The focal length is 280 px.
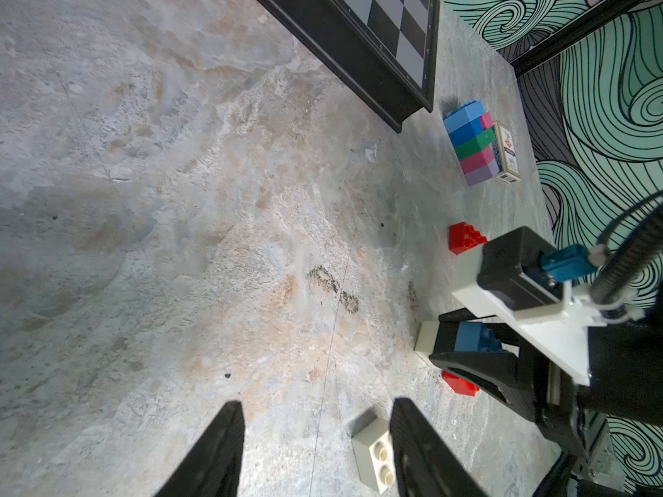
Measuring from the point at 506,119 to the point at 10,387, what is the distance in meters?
0.741

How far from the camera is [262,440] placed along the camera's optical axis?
0.168 metres

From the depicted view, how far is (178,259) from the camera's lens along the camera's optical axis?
0.158 meters

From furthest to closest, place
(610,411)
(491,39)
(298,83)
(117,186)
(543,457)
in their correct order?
(491,39), (543,457), (298,83), (610,411), (117,186)

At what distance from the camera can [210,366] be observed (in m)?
0.157

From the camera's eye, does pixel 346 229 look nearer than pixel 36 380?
No

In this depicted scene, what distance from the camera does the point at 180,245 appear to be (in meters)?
0.160

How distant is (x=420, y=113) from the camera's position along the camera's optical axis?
1.221ft

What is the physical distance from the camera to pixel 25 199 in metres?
0.122

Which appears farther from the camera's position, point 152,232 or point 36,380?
point 152,232

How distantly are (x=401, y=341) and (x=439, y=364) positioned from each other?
0.038m

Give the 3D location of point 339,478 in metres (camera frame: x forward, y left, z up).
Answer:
(0.195, -0.005, -0.153)

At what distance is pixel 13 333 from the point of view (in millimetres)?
111

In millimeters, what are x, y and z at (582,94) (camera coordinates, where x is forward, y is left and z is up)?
(649, -549, 317)

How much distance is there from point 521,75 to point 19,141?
0.927 metres

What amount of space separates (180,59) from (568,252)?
260mm

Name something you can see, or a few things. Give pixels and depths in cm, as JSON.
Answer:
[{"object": "loose cream brick", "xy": [374, 454], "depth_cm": 19.6}]

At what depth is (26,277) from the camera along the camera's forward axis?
0.117m
